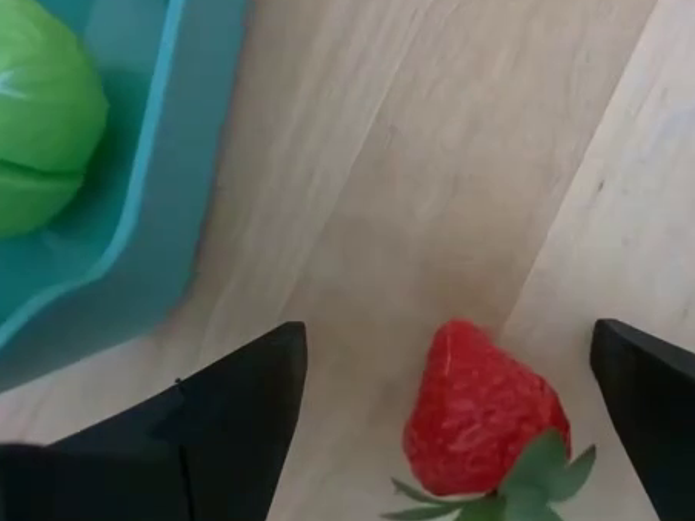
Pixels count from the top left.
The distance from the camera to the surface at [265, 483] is 8 centimeters.
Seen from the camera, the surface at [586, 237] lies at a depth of 11 centimeters.
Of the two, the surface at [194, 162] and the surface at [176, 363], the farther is the surface at [176, 363].
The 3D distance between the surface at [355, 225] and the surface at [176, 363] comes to 6 centimeters.
